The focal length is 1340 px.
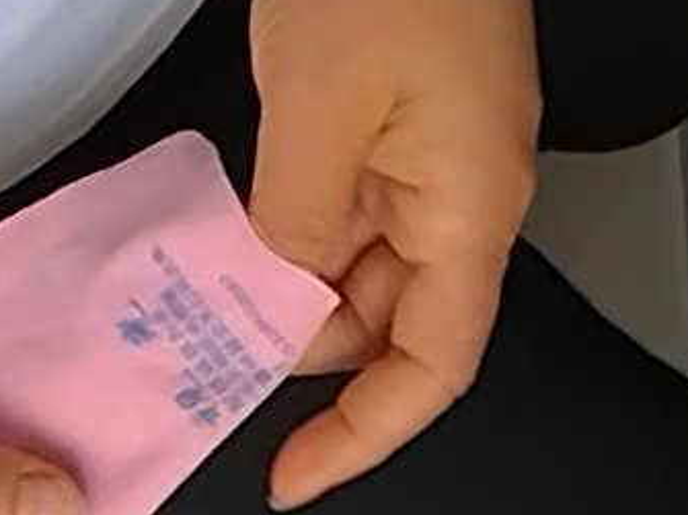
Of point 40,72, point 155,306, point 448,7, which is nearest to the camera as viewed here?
point 448,7

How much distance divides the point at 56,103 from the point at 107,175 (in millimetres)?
64

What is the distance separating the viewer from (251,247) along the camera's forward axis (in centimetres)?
26.9

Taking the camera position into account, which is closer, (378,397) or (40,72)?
(378,397)

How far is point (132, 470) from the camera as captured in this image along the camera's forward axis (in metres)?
0.28

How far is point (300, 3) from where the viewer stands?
25.4cm

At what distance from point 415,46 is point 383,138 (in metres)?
0.02

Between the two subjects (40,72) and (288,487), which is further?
(40,72)

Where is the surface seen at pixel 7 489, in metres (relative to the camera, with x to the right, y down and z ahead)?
(-0.067, 0.046, 0.266)

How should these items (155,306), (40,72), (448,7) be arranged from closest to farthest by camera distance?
(448,7) → (155,306) → (40,72)

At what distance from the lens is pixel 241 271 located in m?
0.27

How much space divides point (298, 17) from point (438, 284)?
58 mm

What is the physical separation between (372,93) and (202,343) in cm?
6.3

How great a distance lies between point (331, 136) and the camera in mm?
253

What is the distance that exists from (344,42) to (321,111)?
1.4 cm

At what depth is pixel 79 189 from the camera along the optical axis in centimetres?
29.9

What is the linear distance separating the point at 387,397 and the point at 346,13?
74 millimetres

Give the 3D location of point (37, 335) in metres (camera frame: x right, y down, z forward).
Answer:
(-0.066, 0.017, 0.285)

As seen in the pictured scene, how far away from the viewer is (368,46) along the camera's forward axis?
251mm

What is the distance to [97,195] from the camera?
0.30 m

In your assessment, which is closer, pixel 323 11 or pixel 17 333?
pixel 323 11

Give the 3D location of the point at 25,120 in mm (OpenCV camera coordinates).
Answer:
(-85, -37, 353)

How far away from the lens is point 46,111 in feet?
1.16
